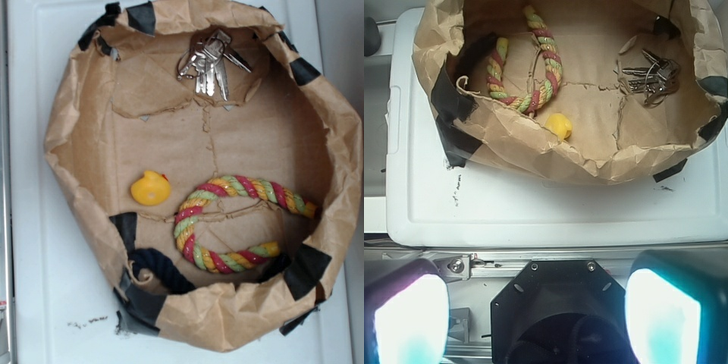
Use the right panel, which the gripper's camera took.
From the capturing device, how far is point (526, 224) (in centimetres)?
27.4

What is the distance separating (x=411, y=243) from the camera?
0.868 ft

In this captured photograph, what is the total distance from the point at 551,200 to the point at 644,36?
222 millimetres

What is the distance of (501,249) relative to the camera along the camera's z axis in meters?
0.27

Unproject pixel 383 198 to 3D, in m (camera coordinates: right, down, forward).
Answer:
(-0.189, 0.019, 0.273)

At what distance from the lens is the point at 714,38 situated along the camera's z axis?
195mm

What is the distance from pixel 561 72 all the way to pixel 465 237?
0.698ft

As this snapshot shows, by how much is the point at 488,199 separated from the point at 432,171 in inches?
2.85

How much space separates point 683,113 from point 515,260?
0.818ft

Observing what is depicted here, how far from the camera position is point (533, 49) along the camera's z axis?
29.1 centimetres

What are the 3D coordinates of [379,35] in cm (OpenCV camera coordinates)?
(-20.9, -18.7, 28.6)

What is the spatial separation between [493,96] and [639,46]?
182 millimetres

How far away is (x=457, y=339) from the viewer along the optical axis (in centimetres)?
25.5

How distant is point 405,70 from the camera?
0.917 feet

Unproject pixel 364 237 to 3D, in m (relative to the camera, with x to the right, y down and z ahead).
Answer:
(-0.213, 0.066, 0.270)

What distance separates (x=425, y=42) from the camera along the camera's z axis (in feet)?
0.59

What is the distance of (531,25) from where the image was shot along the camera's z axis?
10.89 inches

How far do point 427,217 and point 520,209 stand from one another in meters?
0.11
